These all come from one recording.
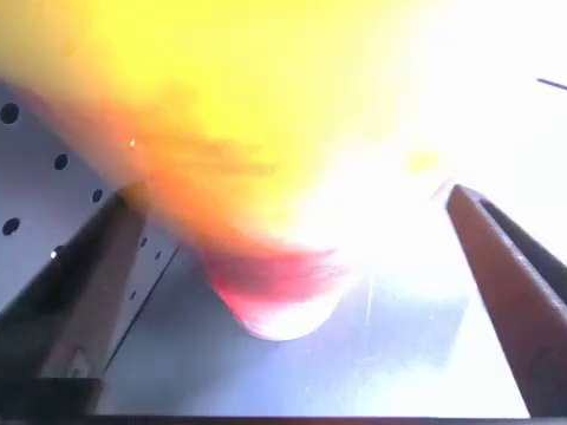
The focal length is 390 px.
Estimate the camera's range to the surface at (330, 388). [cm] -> Approximately 18.4 cm.
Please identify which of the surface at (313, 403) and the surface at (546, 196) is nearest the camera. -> The surface at (313, 403).
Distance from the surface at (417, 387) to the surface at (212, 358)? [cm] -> Approximately 10.0 cm.
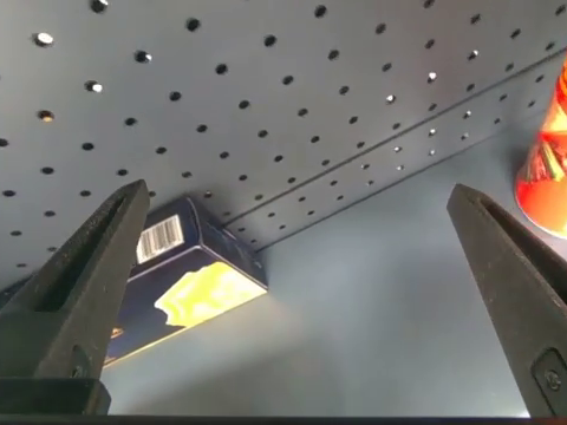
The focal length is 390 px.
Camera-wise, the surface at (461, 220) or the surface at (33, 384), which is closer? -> The surface at (33, 384).
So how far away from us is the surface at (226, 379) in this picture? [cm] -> Approximately 25.7 cm.
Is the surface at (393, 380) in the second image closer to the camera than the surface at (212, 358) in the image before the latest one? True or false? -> False.
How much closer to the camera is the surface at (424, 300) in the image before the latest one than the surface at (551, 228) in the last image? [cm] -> 3.4 cm.
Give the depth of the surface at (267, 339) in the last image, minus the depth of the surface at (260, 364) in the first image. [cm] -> 7.5 cm.
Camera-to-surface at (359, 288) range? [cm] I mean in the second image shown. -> Approximately 26.1 cm.
